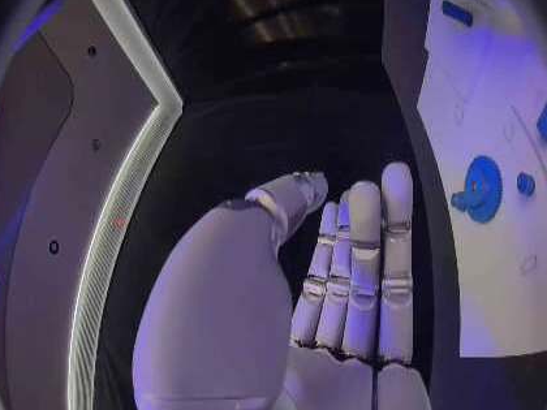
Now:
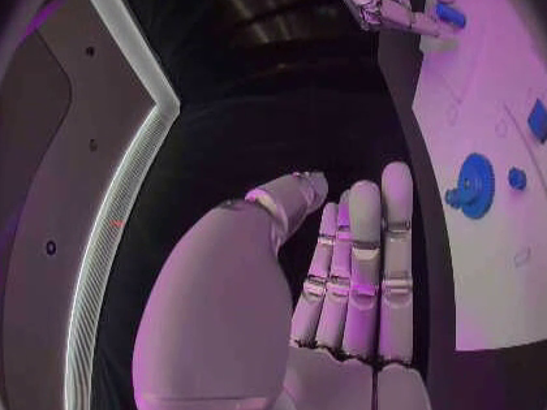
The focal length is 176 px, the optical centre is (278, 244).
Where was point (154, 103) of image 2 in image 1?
[156, 102]
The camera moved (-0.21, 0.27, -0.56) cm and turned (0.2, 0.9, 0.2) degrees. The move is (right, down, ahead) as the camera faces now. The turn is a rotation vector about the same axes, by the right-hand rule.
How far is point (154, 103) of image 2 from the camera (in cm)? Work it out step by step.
Same point in image 1: (156, 102)
Lens distortion: too large to triangulate
Depth by eye ≈ 125.0 cm
